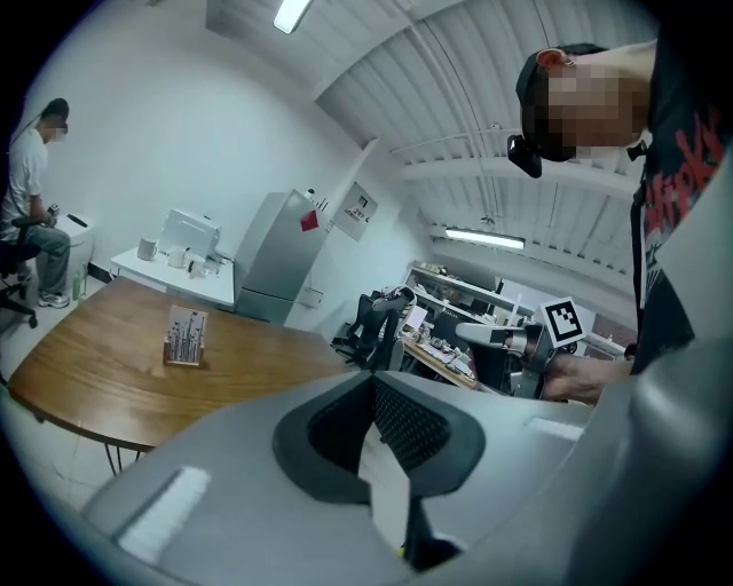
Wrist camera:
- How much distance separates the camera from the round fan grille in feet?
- not in the image
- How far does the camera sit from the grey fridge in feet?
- approx. 4.1 ft
